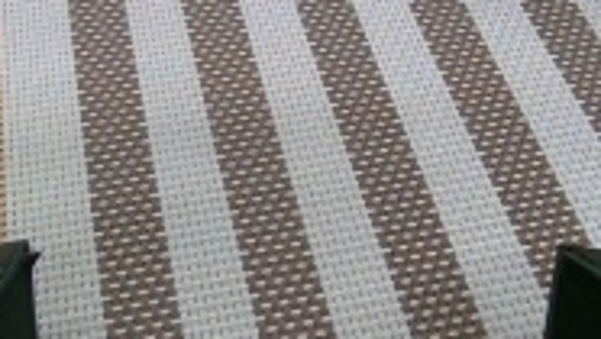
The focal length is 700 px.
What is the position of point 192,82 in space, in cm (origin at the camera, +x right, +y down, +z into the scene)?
(-2.1, -1.6, 13.3)

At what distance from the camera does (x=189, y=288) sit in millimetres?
108

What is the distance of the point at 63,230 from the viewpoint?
0.368 feet

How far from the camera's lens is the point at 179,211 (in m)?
0.116

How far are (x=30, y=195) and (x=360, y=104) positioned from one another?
6.1cm

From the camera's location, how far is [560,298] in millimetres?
89

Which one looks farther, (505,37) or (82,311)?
(505,37)

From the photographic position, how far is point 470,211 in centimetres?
12.1

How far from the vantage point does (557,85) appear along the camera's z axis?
13.9 cm

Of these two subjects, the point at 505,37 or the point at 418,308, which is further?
the point at 505,37

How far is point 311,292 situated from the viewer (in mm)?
110

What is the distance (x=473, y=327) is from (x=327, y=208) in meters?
0.030

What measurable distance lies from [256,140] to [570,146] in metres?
0.056

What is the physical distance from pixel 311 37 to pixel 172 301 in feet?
0.204

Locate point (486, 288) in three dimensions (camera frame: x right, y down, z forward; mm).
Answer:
(29, 19, 113)

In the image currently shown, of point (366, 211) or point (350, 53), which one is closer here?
point (366, 211)

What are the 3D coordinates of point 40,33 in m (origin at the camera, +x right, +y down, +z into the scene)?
(-0.051, -0.027, 0.137)

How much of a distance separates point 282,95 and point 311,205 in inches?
0.97

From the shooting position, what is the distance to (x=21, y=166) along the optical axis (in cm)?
11.9

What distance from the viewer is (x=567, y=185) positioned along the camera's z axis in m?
0.126
